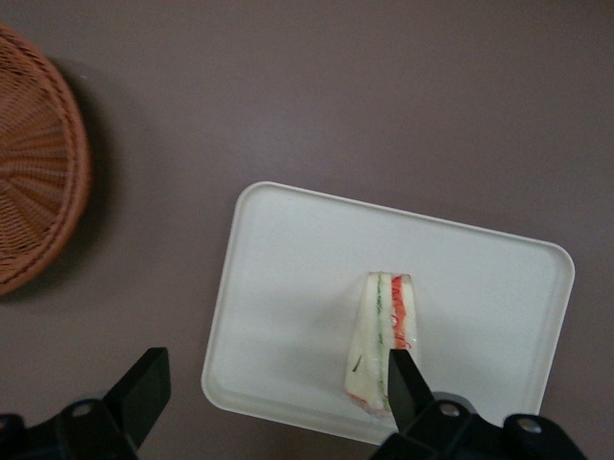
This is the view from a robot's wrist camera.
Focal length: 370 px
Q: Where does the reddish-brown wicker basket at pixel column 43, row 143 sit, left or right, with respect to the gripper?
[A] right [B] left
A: [B]
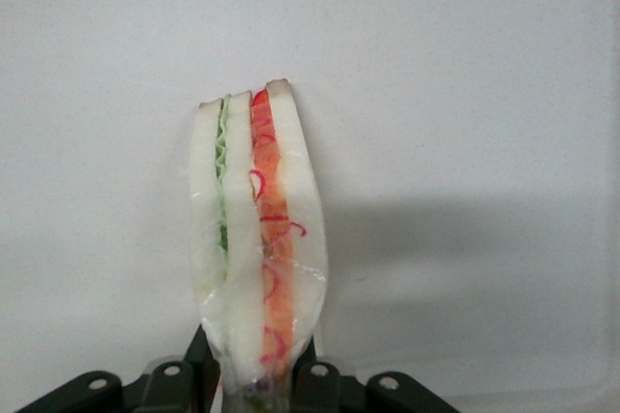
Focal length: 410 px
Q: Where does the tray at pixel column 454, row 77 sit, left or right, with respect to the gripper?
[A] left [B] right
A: [B]
